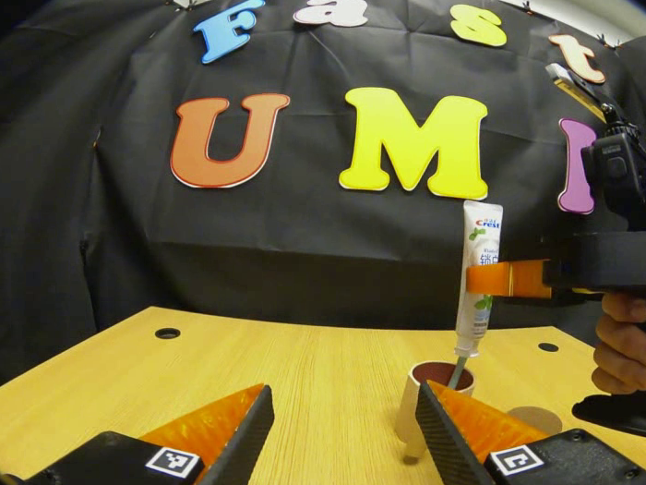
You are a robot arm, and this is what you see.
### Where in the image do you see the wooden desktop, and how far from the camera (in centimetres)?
(313, 367), 42 cm

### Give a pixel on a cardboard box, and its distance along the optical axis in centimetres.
not in the image

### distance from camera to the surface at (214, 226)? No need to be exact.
about 62 cm

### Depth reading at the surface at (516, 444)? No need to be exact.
about 6 cm

